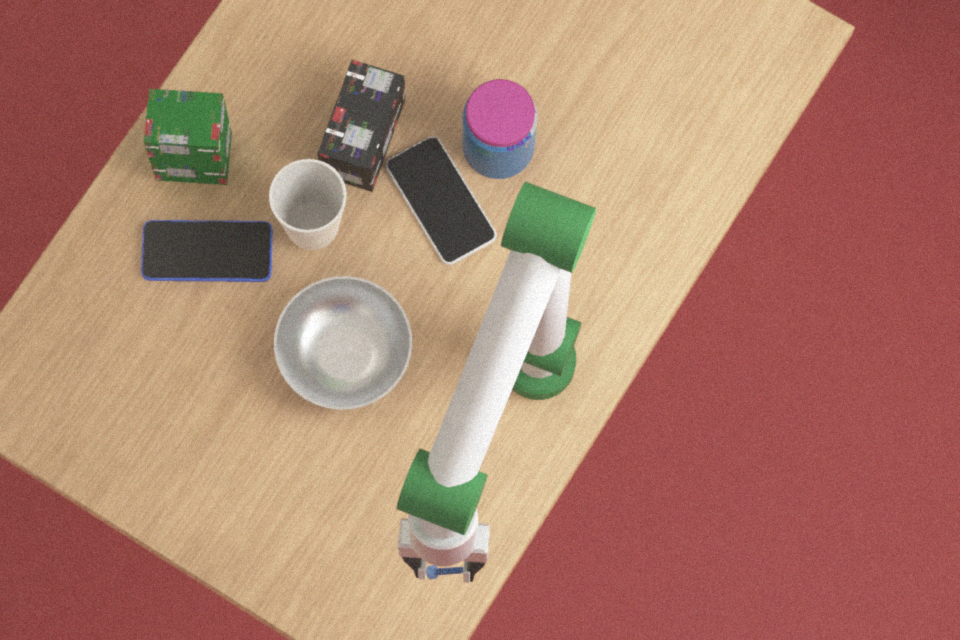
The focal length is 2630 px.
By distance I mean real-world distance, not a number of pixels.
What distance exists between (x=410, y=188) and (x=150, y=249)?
12.34 inches

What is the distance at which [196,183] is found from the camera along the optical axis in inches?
122.69

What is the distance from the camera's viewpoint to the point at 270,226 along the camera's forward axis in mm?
3094

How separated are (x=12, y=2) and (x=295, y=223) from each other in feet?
4.070

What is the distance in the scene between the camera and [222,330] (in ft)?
10.063

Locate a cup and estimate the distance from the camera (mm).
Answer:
(308,202), 3107 mm

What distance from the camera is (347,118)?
3055 mm

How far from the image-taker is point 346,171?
3.072 m

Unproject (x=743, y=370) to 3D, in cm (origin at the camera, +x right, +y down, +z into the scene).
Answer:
(40.1, 7.7, 400.7)

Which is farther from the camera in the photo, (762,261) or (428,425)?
(762,261)

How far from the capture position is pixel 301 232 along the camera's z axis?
2991 mm

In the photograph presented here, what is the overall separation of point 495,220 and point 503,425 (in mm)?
249

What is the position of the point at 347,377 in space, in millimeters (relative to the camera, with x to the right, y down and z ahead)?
(-153, 67, 3049)

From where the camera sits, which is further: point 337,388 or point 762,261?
point 762,261

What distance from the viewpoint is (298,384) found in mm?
3022

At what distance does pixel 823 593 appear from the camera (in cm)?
391.4

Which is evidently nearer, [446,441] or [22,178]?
[446,441]

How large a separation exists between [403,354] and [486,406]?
0.508 m
